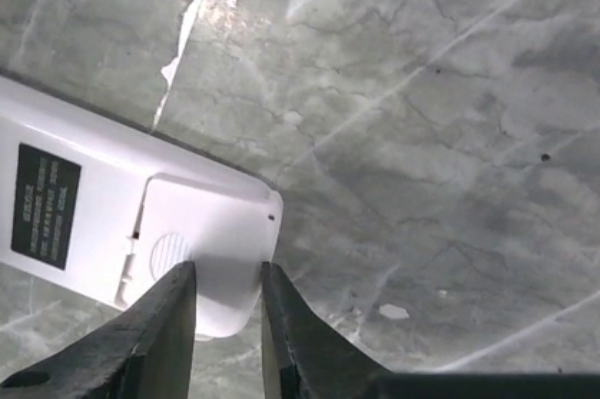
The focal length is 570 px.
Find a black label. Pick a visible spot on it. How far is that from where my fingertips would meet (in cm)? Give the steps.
Where the fingertips would meet: at (226, 274), depth ≈ 14.9 cm
Black label: at (46, 178), depth ≈ 14.8 cm
Ahead = object depth - fingertip depth = 14.8 - 14.9 = -0.1 cm
Right of the fingertips ≈ -4.7 cm
Down from the fingertips ≈ -2.5 cm
Distance = √(ahead² + right² + down²) = √((-0.1)² + (-4.7)² + (-2.5)²) = 5.3 cm
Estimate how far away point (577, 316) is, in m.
0.150
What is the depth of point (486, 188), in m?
0.139
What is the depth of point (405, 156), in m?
0.141
